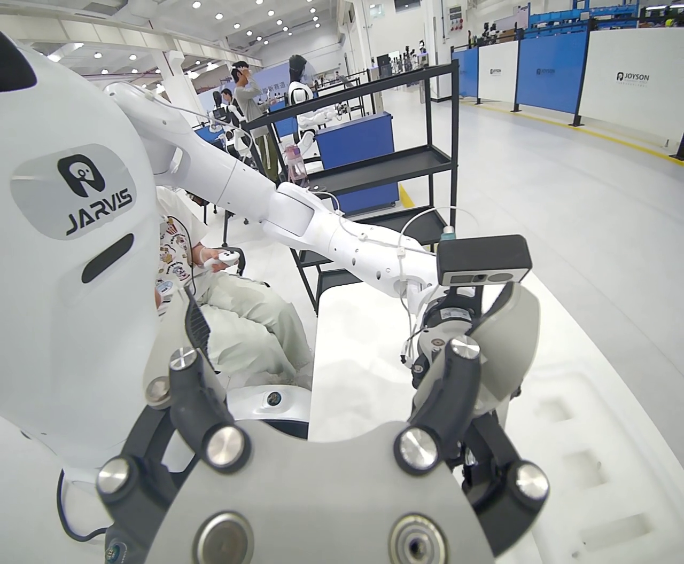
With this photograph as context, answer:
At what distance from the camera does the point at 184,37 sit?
4.39 meters

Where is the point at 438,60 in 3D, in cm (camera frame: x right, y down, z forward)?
(170.7, -338.9, 394.0)

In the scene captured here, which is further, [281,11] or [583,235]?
[281,11]

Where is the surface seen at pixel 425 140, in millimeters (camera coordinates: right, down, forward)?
(1043, -1466, 2860)

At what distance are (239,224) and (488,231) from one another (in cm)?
229.2

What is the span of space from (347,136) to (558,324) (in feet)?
5.94

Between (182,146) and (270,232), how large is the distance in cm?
19.1

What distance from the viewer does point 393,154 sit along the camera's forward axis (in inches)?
48.35

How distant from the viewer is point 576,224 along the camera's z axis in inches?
53.37

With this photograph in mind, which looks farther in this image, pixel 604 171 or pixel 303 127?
pixel 303 127

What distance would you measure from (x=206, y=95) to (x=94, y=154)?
6.09 metres

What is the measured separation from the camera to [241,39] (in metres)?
4.50

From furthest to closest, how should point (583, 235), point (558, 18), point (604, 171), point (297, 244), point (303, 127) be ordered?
point (558, 18) > point (303, 127) > point (604, 171) > point (583, 235) > point (297, 244)

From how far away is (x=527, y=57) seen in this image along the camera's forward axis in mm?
2526

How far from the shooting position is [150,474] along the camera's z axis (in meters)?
0.06

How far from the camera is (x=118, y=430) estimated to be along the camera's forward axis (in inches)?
12.52

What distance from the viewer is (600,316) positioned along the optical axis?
0.97 metres

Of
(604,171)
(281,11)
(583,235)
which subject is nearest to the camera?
(583,235)

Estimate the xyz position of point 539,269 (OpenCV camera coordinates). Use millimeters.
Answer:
(1034, 1, 1228)

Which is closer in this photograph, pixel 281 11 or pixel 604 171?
pixel 604 171

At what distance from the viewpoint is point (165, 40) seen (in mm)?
4179

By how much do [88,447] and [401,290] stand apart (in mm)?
462

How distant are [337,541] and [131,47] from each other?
618.1cm
